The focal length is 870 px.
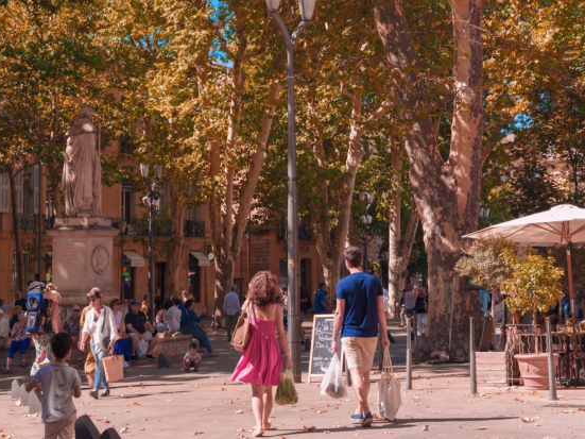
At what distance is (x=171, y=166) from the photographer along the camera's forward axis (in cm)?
2933

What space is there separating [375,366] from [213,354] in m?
4.34

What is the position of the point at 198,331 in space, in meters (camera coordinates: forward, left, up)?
(19.34, 2.10, -2.47)

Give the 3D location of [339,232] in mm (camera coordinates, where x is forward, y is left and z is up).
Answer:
(34095, -1825, -498)

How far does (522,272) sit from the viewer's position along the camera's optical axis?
39.8 ft

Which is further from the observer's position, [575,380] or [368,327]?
[575,380]

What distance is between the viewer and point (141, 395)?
12.7 m

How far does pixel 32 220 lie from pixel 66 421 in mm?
36024

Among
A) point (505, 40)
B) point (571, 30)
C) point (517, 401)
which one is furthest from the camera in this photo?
point (571, 30)

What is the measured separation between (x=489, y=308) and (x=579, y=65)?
28.1 feet

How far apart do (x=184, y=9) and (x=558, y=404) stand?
17.9 meters

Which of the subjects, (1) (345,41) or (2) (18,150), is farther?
(2) (18,150)

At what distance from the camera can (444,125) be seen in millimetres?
38098

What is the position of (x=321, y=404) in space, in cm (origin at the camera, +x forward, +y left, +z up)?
(1123, -37, -238)

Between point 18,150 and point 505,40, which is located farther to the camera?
point 18,150

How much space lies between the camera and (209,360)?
18.9 metres

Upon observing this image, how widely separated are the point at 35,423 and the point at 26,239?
32.3 metres

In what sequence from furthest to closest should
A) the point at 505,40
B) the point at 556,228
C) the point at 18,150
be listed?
the point at 18,150
the point at 505,40
the point at 556,228

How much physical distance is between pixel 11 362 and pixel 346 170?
685 inches

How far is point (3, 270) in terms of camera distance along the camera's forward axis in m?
39.4

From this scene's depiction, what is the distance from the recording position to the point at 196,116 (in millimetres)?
25686

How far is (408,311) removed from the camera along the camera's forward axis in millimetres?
26799

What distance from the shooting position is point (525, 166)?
3372 centimetres
